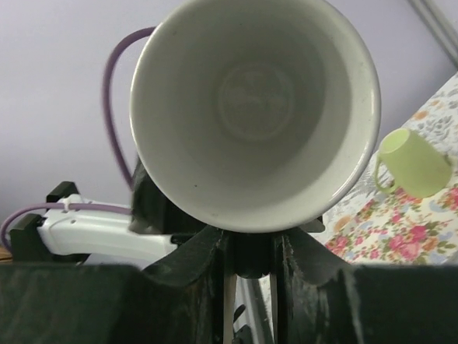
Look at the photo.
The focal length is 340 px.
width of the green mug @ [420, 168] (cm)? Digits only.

11.7

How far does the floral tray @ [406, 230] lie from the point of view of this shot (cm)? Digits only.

53.3

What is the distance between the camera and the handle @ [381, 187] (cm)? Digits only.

64.8

